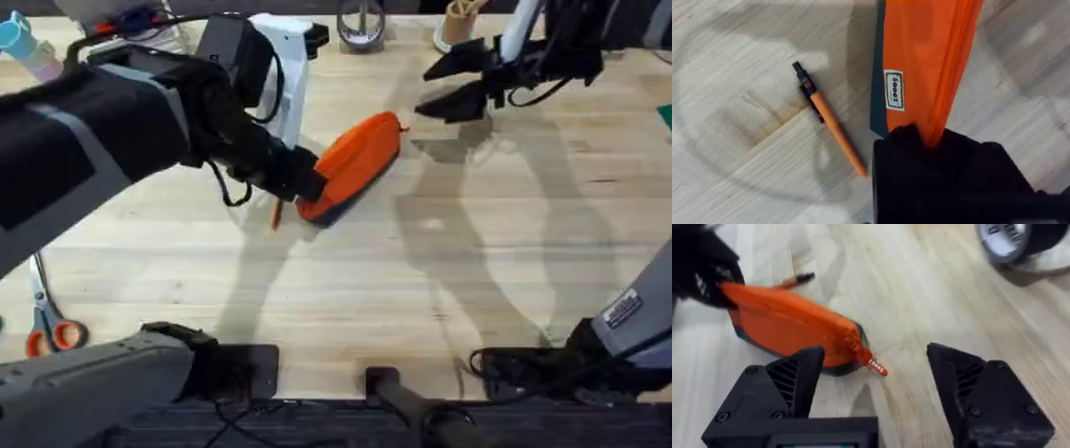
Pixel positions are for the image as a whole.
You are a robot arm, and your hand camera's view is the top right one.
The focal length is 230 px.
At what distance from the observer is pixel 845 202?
0.27m

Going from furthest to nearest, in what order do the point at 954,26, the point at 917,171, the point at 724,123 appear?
the point at 724,123 > the point at 954,26 > the point at 917,171

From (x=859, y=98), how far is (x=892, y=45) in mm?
72

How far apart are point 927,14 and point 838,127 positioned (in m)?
0.14

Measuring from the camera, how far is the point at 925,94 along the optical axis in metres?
0.17

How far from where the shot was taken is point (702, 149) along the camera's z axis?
21.3cm

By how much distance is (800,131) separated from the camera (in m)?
0.23

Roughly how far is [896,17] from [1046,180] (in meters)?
0.35

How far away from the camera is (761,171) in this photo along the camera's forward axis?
0.23m

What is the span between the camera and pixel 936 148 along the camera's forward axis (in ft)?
0.56

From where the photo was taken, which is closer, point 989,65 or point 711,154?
point 711,154

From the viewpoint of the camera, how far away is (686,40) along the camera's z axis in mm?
190

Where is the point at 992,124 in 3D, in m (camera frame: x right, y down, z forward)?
(0.160, 0.013, 0.296)

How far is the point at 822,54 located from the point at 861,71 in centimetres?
4.2

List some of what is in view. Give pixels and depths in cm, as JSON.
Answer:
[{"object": "thin orange pen", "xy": [832, 126], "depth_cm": 23.2}, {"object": "orange fabric", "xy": [926, 56], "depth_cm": 16.7}]

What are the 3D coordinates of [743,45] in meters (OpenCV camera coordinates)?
(-0.112, -0.062, 0.202)

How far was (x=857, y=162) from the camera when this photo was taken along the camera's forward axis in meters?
0.25

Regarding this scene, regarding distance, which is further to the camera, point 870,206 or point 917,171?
point 870,206
